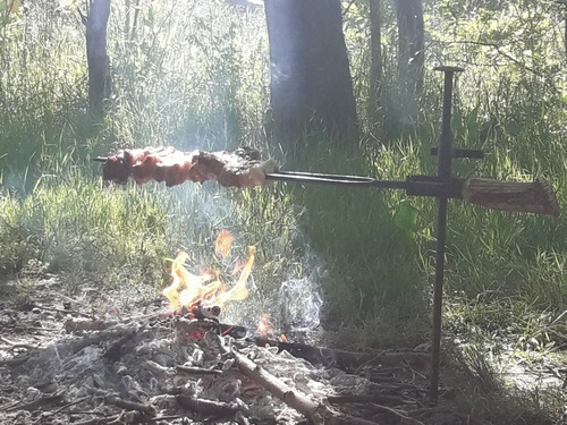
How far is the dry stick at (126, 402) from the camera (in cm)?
260.6
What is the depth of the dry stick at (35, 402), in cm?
268.6
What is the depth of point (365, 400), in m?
2.664
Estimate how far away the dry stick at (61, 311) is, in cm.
384.4
